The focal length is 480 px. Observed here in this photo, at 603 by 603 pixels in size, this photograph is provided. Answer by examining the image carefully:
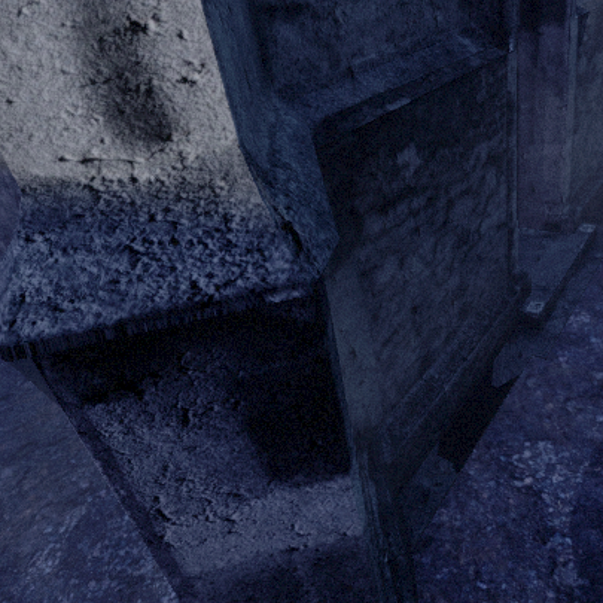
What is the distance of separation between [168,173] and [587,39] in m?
5.41

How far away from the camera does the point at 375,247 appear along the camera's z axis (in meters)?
2.61

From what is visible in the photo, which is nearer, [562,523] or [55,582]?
[562,523]

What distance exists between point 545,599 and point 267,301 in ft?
8.72

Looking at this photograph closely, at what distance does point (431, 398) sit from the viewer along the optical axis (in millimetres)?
3327

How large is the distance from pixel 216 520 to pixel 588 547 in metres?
2.42

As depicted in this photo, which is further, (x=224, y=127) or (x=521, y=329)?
(x=521, y=329)

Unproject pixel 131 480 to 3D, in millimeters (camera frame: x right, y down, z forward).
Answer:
(-447, 467, 1299)

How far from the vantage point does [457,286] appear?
3.52 meters

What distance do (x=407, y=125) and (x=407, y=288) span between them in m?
0.97

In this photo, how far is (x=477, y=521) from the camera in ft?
9.89

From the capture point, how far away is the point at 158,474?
130 cm

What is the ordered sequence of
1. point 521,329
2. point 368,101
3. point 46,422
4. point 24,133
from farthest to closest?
point 46,422, point 521,329, point 368,101, point 24,133

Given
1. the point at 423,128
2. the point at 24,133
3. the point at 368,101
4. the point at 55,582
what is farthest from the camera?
the point at 55,582

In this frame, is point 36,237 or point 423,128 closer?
point 36,237

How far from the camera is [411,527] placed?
304cm

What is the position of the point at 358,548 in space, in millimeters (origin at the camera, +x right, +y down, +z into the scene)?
(184, 787, 1577)

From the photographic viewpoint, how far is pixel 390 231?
8.81ft

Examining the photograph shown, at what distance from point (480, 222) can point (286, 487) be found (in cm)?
285

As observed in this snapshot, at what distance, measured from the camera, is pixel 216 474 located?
52.2 inches

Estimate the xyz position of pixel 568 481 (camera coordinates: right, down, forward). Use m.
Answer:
(1.71, 1.14, 3.09)

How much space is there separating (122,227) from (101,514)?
3404mm

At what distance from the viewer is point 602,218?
5702 millimetres
